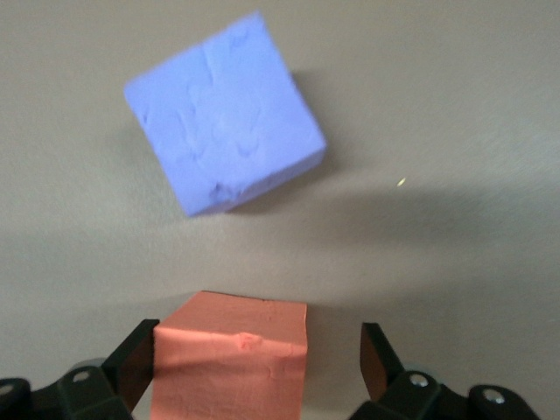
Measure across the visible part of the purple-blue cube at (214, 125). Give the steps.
Real size ~ 6.0 cm
Endpoints: (156, 156), (294, 84)
Size in the image = sqrt((294 - 156)**2 + (156 - 84)**2) = 156 px
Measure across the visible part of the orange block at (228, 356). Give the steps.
Real size ~ 6.0 cm
Endpoints: (154, 356), (306, 356)
Size in the image = 306 - 154 = 152 px
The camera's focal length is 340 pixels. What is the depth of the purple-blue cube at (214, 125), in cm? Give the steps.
Distance = focal length * real size / size in the image = 340 * 6.0 / 156 = 13.1 cm
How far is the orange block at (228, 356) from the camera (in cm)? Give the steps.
Distance = focal length * real size / size in the image = 340 * 6.0 / 152 = 13.4 cm
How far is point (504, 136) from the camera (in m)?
0.179
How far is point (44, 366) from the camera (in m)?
0.199
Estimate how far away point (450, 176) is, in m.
0.182
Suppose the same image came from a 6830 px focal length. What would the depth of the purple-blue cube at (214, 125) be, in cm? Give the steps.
Distance = focal length * real size / size in the image = 6830 * 6.0 / 156 = 262.7 cm
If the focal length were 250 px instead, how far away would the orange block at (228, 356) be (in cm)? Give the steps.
Distance = focal length * real size / size in the image = 250 * 6.0 / 152 = 9.9 cm
